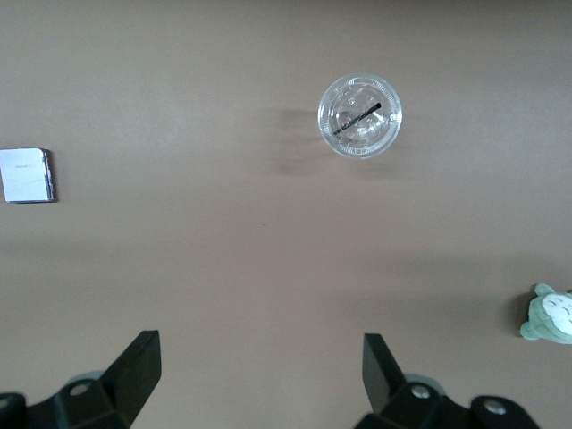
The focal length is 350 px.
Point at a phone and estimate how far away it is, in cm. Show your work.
Pixel: (25, 175)
Opposite edges: (25, 149), (28, 202)
Size in pixels = sqrt((28 - 25)**2 + (202 - 149)**2) = 53 px
Actual size ~ 8.6 cm
Distance = focal length * actual size / size in pixels = 350 * 8.6 / 53 = 56.8 cm
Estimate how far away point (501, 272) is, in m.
0.57
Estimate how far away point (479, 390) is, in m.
0.60
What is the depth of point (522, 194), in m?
0.55
